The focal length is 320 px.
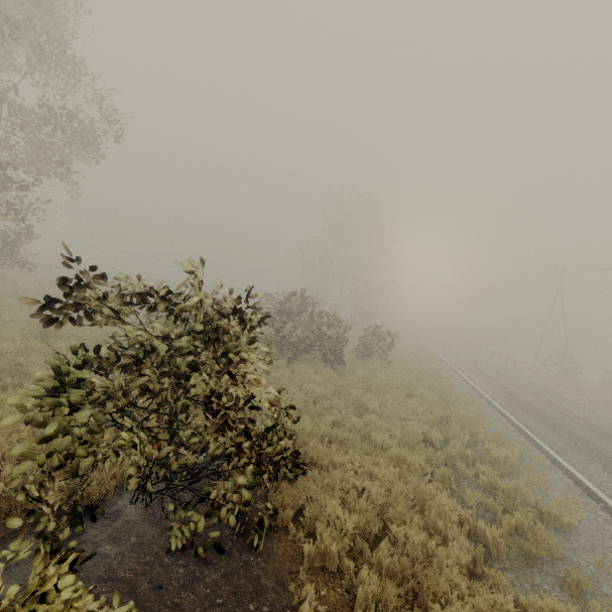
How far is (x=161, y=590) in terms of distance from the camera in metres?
3.88

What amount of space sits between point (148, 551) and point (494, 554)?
17.7 feet

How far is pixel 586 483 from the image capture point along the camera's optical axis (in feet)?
28.0

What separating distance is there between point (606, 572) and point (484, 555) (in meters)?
2.13

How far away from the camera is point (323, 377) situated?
13315 millimetres

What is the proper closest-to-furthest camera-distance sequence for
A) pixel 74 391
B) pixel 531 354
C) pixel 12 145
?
pixel 74 391
pixel 12 145
pixel 531 354

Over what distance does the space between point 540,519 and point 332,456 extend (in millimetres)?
4376

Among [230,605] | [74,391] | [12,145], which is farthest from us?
[12,145]

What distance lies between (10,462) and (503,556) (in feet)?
26.9

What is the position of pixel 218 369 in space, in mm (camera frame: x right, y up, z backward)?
(-1218, -883, -4497)

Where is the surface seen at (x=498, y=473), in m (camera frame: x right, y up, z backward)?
(4.56, -3.96, -7.68)

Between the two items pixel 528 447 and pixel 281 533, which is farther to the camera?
pixel 528 447

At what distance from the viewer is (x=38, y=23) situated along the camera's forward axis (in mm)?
12145

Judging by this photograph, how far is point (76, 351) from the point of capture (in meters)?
3.24

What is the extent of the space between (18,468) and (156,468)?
79.2 inches

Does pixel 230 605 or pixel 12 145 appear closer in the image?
pixel 230 605

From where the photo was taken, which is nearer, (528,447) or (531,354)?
(528,447)

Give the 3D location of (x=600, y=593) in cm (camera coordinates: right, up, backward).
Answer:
(452, -441, -500)

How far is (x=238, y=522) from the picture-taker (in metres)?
4.84

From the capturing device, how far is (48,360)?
10.4 feet

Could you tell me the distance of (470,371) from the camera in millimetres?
23552

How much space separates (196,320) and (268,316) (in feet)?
3.21

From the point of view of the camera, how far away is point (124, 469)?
5484 mm
